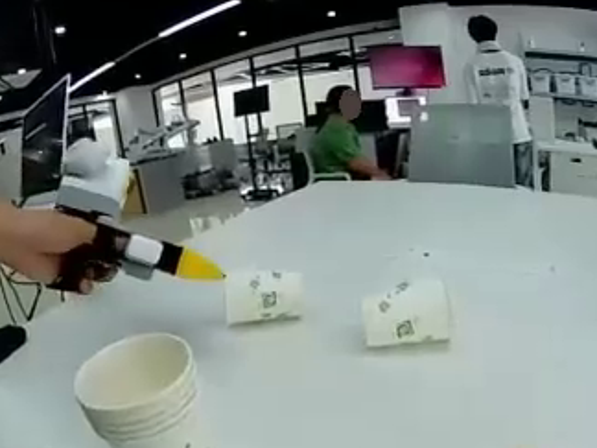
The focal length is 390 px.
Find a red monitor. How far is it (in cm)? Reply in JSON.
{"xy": [397, 65], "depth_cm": 262.7}
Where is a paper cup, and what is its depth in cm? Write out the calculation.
Location: (409, 314)
Opposite edges: (403, 283), (409, 342)
Size in pixels = √((409 − 403)² + (342 − 283)²) = 59 px
True size ≈ 5.5 cm
Depth = focal length × true size ÷ size in pixels = 390 × 5.5 ÷ 59 = 36.4 cm
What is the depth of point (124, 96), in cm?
508.9
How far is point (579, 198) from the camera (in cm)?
79.9
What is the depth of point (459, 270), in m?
0.507
